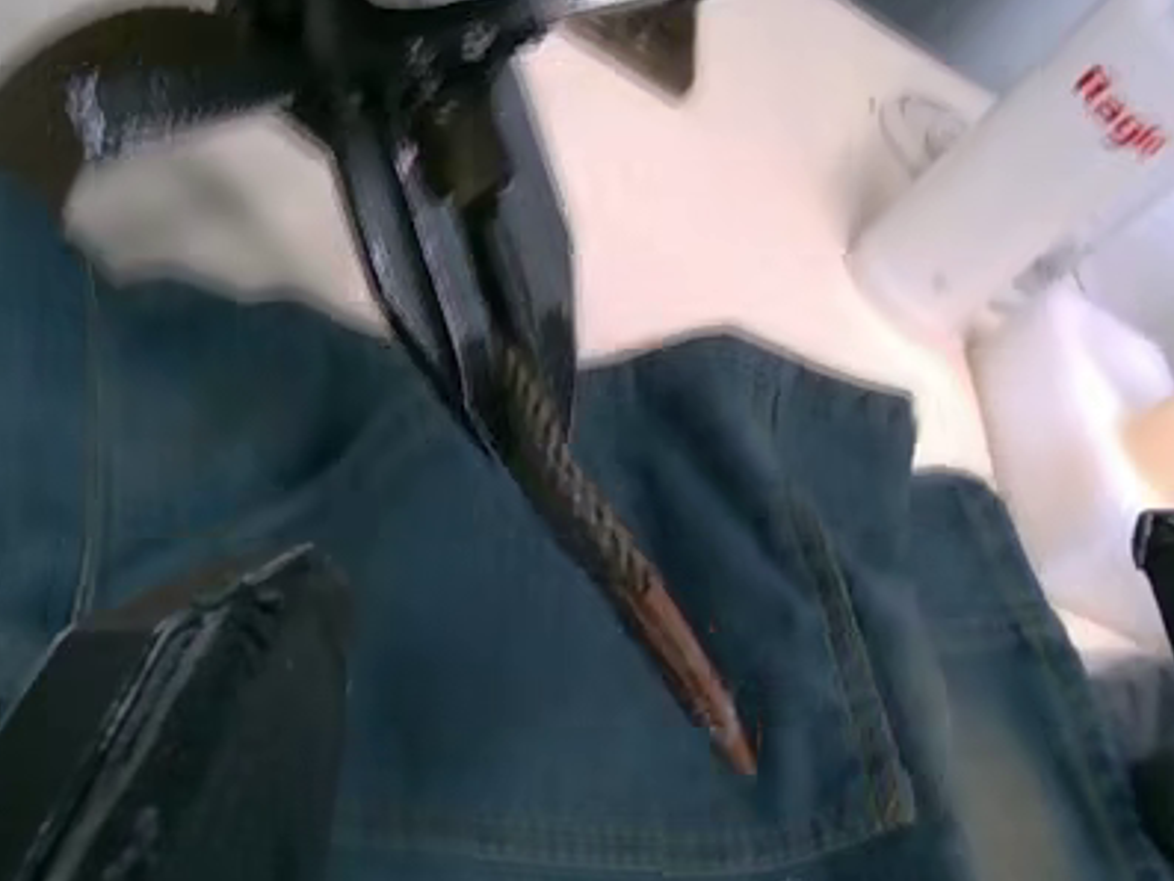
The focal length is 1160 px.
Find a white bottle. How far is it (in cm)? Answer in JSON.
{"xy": [1066, 152], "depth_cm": 45.8}
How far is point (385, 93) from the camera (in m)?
0.175
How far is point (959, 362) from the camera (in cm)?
56.3
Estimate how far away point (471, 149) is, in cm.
18.1
